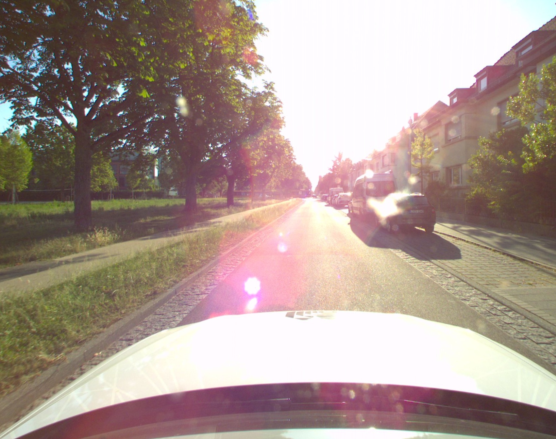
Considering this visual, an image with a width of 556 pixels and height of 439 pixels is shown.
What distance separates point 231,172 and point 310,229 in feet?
64.6

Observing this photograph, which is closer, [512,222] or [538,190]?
[538,190]

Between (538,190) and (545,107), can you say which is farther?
(538,190)

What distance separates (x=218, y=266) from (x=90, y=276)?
2.35m

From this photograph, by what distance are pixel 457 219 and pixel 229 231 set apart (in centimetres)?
1118

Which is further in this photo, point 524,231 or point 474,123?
point 474,123

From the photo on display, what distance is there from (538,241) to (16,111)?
17207 mm

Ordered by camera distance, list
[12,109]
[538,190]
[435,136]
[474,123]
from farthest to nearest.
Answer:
[435,136], [474,123], [12,109], [538,190]

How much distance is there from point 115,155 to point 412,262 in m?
19.2

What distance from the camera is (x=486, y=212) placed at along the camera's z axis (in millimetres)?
12477

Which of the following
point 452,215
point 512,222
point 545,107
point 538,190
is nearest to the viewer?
point 545,107

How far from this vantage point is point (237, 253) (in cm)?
853

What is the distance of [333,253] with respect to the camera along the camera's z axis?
25.6 feet

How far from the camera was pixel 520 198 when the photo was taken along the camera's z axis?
32.4 ft

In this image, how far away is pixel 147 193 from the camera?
77104mm

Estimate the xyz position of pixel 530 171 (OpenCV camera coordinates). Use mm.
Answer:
(8490, -1555, 9758)

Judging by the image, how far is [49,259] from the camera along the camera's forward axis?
7.83 m

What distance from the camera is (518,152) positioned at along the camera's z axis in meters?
9.74

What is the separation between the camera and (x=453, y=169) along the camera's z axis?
20469 mm

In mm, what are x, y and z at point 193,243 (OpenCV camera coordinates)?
(-2230, 618, 8915)

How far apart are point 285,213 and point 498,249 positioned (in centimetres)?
1898

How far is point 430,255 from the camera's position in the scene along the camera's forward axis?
7354 mm

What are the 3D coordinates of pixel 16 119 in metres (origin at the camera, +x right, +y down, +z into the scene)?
(-9.25, -3.56, 12.00)
